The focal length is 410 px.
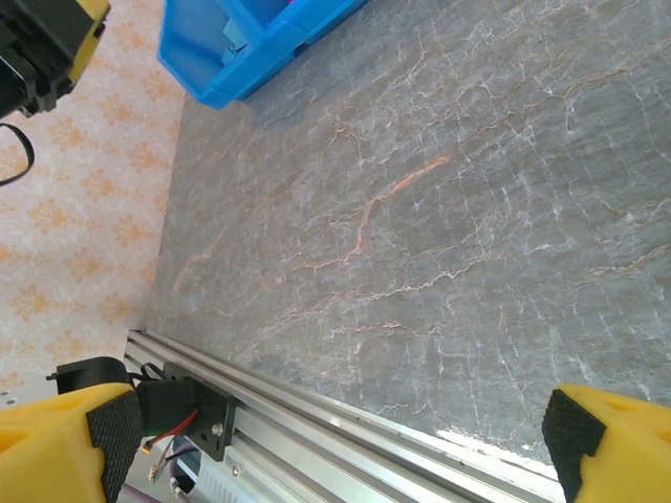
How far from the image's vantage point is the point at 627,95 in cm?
21.5

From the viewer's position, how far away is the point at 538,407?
22.3cm

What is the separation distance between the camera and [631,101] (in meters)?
0.21

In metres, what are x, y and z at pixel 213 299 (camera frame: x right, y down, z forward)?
(-0.163, 0.066, 0.528)

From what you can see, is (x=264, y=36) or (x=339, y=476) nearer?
(x=339, y=476)

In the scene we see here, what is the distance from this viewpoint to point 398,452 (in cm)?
28.7

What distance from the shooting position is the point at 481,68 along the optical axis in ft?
0.94

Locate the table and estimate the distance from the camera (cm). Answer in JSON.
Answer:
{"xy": [441, 210], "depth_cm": 29.1}

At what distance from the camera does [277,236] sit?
442 mm

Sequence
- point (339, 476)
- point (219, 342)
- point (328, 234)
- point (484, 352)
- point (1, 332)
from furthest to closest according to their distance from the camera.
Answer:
point (1, 332), point (219, 342), point (328, 234), point (339, 476), point (484, 352)

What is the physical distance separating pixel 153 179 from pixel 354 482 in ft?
2.23

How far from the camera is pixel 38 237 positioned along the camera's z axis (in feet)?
2.18

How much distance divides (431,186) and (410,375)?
0.450 feet

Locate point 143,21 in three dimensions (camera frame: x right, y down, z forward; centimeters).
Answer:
(-37.5, -43.2, 77.3)

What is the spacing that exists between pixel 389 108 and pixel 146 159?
59.7 cm

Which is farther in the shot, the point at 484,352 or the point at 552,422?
the point at 484,352

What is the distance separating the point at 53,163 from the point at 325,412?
2.091 ft

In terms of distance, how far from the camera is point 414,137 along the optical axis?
1.051 ft
